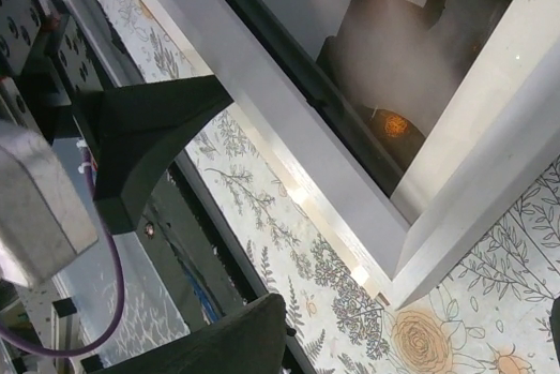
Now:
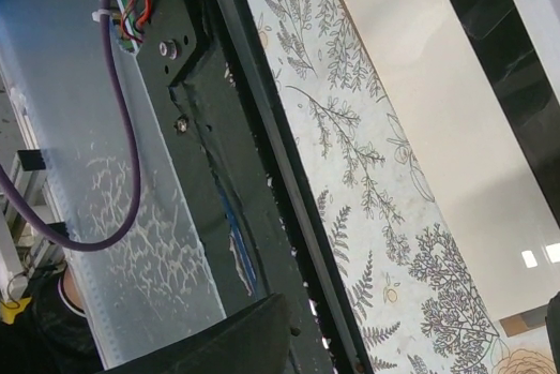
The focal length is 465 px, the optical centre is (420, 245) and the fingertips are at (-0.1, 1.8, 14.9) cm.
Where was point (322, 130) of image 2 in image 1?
[233, 193]
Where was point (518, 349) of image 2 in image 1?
[399, 314]
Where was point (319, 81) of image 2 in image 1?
[222, 157]
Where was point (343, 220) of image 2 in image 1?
[265, 259]
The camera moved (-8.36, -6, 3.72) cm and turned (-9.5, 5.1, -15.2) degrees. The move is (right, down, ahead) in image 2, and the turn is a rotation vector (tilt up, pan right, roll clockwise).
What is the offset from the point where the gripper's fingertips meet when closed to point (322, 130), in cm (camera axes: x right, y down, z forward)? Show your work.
Match in image 1: (233, 193)
Lens distortion: small
Corrected for the turn = (233, 193) rotated by (9.5, -5.1, 15.2) degrees = (207, 52)
Disparity in x = 207 - 322 = -115 px
Pixels from centre = 207 - 420 = -213 px
Depth = (focal length × move right - pixels from centre × move ahead) / disparity = (465 × (-8.36) - (-213) × 3.72) / (-115) = (-3887.4 - (-792.36)) / (-115) = -3095.04 / (-115) = 26.9 cm
Right of the camera = (x - centre x) × depth / focal length = (322 - 420) × 26.9 / 465 = -5.7 cm
Down from the camera = (y - centre y) × depth / focal length = (130 - 245) × 26.9 / 465 = -6.7 cm
Offset = (right, down, depth) - fingertips = (-5.7, -6.7, 26.9) - (-0.1, 1.8, 14.9) = (-5.6, -8.5, 12.0) cm
Would closing now pinch that exact spot? no
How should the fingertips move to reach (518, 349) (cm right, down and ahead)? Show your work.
Match in image 1: (399, 314)
Lens distortion: small
Corrected for the turn = (399, 314) rotated by (9.5, -5.1, 15.2) degrees = (351, 224)
Disparity in x = 351 - 518 = -167 px
Pixels from centre = 351 - 420 = -69 px
Depth = (focal length × move right - pixels from centre × move ahead) / disparity = (465 × (-8.36) - (-69) × 3.72) / (-167) = (-3887.4 - (-256.68)) / (-167) = -3630.72 / (-167) = 21.7 cm
Right of the camera = (x - centre x) × depth / focal length = (518 - 420) × 21.7 / 465 = 4.6 cm
Down from the camera = (y - centre y) × depth / focal length = (349 - 245) × 21.7 / 465 = 4.9 cm
Offset = (right, down, depth) - fingertips = (4.6, 4.9, 21.7) - (-0.1, 1.8, 14.9) = (4.7, 3.1, 6.8) cm
Would closing now pinch that exact spot? no
